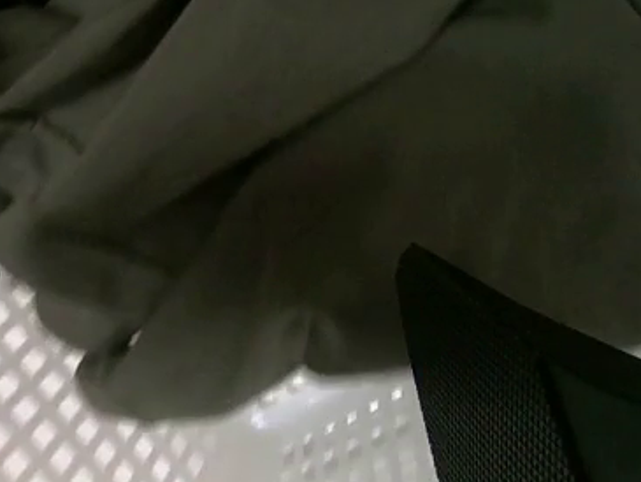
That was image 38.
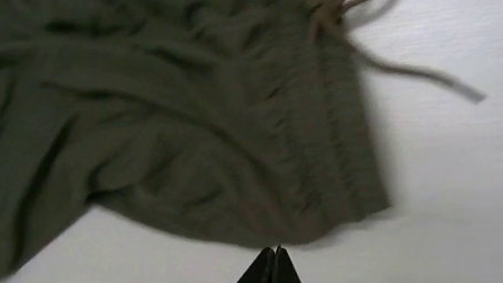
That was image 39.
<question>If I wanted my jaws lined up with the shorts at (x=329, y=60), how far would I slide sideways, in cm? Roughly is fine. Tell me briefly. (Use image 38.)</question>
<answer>It comes to 3 centimeters right.</answer>
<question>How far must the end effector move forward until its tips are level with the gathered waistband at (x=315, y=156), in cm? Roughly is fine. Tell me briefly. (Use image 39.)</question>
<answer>12 centimeters in the pointing direction.</answer>
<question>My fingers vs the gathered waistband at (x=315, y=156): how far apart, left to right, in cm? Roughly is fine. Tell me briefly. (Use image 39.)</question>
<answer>2 centimeters right to line up with the gathered waistband at (x=315, y=156).</answer>
